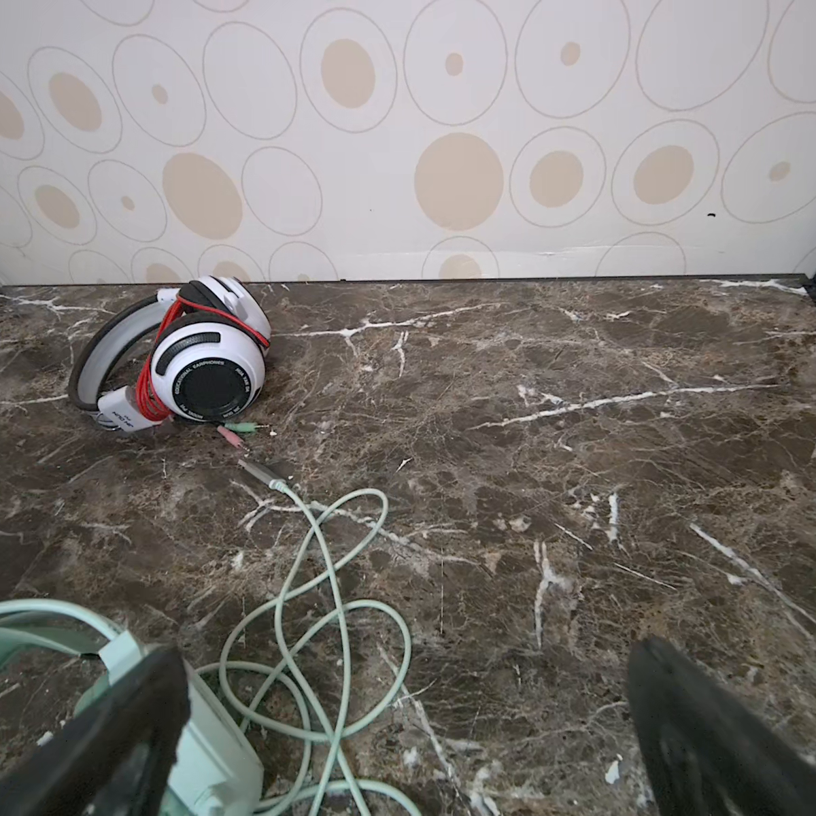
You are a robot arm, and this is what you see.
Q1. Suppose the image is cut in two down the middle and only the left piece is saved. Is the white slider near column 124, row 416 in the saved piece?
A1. yes

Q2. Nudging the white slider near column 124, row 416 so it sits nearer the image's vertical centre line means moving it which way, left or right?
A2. right

